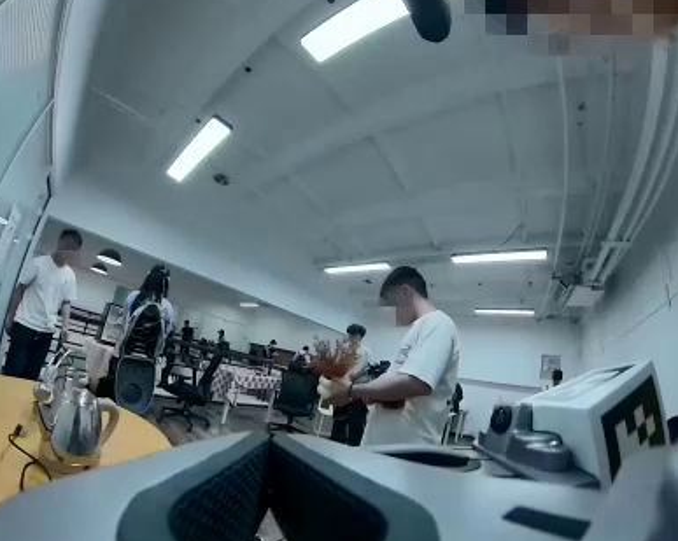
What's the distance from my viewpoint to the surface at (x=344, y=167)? about 3.65 meters
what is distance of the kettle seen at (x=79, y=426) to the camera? about 0.34 meters
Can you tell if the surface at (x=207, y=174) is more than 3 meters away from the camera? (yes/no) yes
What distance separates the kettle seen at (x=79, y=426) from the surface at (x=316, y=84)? about 3.18 meters
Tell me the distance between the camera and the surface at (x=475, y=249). about 5.03 meters
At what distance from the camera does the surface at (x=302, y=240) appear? about 5.78 meters
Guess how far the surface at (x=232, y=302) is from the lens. about 5.23 meters
